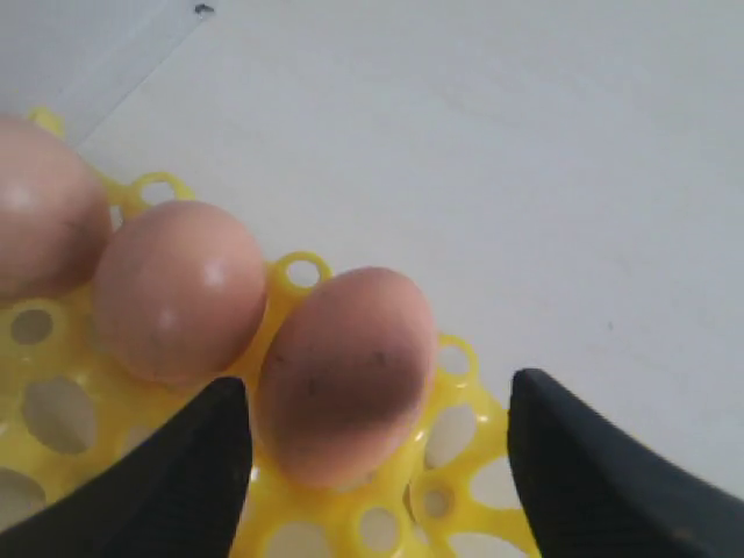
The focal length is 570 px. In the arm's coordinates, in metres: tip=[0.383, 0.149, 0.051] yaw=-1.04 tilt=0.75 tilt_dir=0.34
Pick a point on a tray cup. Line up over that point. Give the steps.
Tray cup: at (350, 512)
Spot straight below the gripper: (368, 421)
Gap right in the picture ~ 0.001 m
Gap up in the picture ~ -0.019 m
Picture right, in the arm's axes = (cos(yaw), sin(yaw)) = (cos(-1.04), sin(-1.04)) = (0.506, -0.862)
Picture up, in the arm's axes = (-sin(yaw), cos(yaw)) = (0.862, 0.506)
Move = gap right * picture right + gap up * picture up = 0.001 * (0.506, -0.862) + (-0.019) * (0.862, 0.506) = (-0.016, -0.010) m
New position = tip + move = (0.383, 0.149) + (-0.016, -0.010) = (0.367, 0.139) m
Length of the move = sqrt((-0.016)**2 + (-0.010)**2) = 0.019 m
Lined up already (within 0.02 m)? 0.019 < 0.02, so yes
